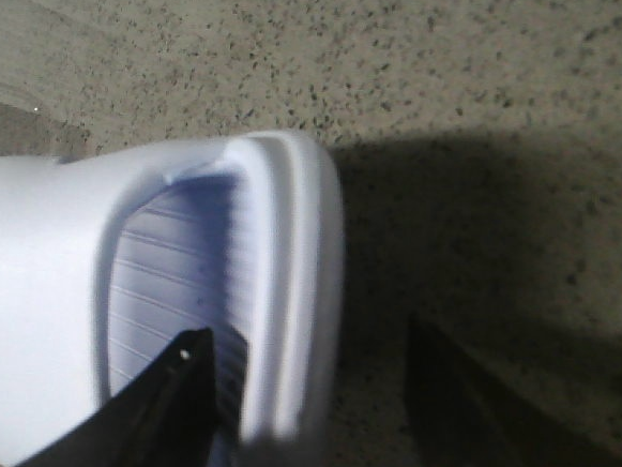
Seen from the camera, the spot at pixel x=478, y=159 lies at a depth of 142 millimetres.
The distance between the lens and the spot at pixel x=87, y=245 is 115 millimetres.
The estimated depth of the spot at pixel x=69, y=103 from the camera is 334 millimetres.
The camera's distance to the spot at pixel x=303, y=100 comes out to 190 millimetres.
Looking through the camera, the spot at pixel x=276, y=77 is about 202 millimetres away.
